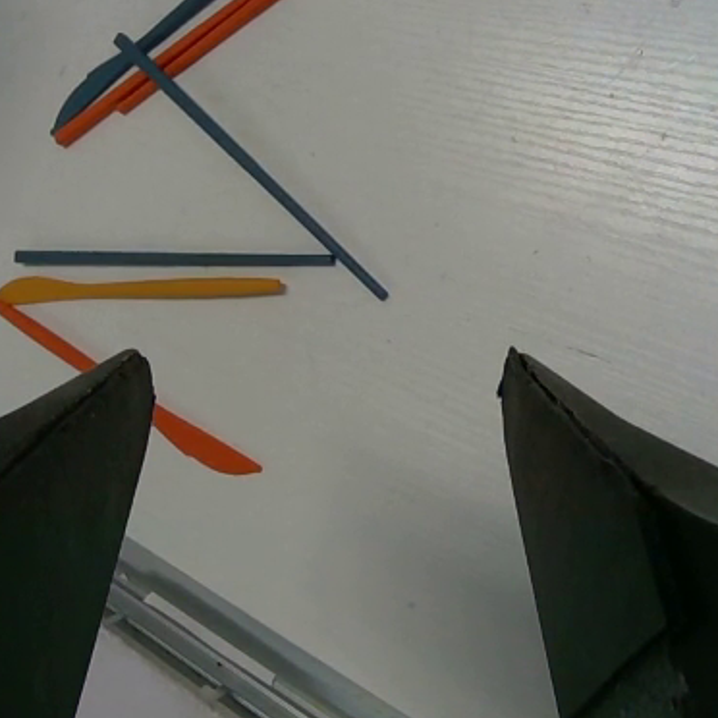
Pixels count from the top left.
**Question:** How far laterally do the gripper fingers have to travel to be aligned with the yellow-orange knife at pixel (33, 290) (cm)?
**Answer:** 16 cm left.

